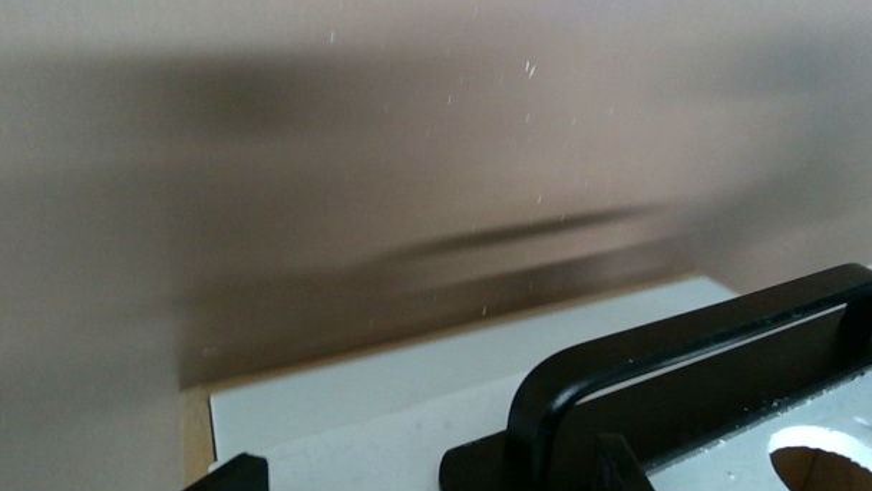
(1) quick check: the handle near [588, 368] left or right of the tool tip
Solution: The side of the gripper that the handle near [588, 368] is on is the right.
